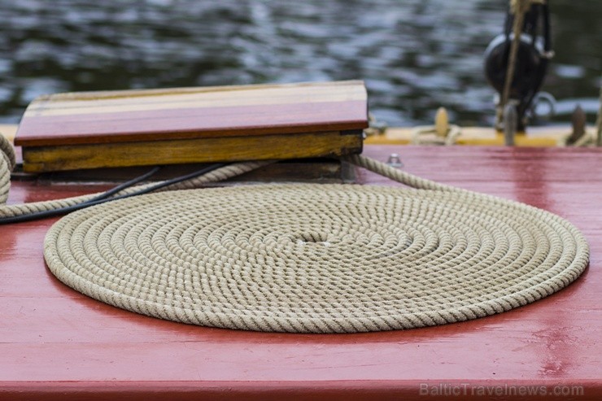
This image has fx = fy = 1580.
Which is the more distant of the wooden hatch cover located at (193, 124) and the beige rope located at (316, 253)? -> wooden hatch cover
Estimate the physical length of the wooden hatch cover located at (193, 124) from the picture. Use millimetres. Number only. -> 500
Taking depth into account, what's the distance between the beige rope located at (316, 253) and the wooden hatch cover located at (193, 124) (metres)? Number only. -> 0.455
